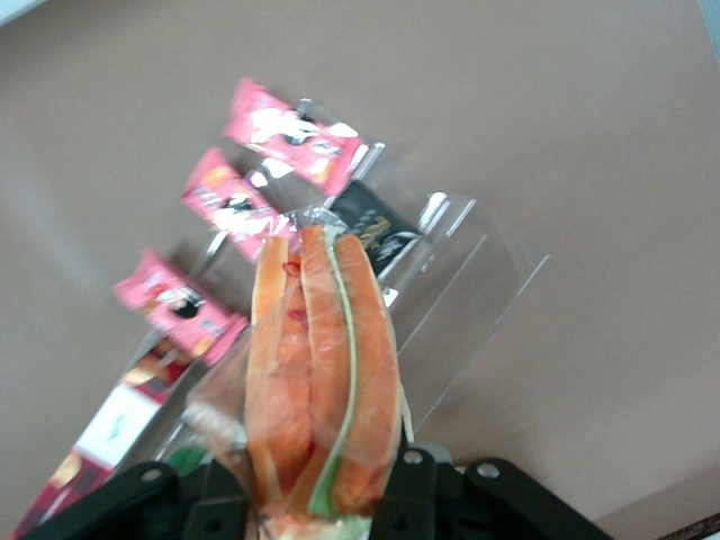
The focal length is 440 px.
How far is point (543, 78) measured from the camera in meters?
0.448

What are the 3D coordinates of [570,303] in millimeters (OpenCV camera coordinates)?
(232, 37, 487)

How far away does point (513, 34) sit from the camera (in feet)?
1.446

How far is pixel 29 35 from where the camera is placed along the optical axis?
1.418 feet

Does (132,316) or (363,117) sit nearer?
(363,117)

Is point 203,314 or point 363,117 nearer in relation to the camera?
point 203,314

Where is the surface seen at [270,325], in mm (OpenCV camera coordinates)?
(-28, 17, 130)

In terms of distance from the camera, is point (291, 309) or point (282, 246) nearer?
point (291, 309)

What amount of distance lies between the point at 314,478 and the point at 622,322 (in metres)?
0.498

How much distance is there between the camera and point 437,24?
0.438 meters

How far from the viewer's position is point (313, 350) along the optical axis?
0.122 meters

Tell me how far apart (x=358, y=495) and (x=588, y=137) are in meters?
0.475

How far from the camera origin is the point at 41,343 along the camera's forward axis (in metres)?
0.482

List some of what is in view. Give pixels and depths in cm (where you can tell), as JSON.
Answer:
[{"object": "pink packs", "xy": [236, 201], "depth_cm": 39.4}, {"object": "clear stand", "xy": [471, 282]}, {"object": "sandwich", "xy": [322, 381], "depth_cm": 11.4}]

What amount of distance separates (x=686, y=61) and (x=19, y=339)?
78.2 centimetres

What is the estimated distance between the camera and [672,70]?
0.449 meters

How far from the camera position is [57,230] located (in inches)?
18.21

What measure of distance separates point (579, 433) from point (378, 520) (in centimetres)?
52.6
